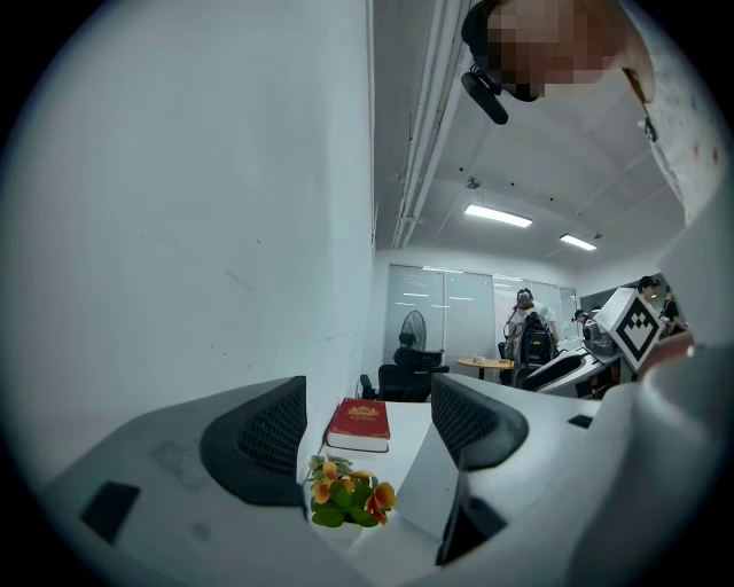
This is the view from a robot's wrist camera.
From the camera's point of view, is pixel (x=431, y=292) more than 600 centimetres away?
No
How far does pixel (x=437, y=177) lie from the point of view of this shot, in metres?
Approx. 2.396 metres
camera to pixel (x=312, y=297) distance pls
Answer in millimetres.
Approx. 304 millimetres
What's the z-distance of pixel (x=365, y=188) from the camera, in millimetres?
Approx. 903 millimetres
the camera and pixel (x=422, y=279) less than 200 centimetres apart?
No
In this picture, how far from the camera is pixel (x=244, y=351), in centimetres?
Approx. 13.3 centimetres
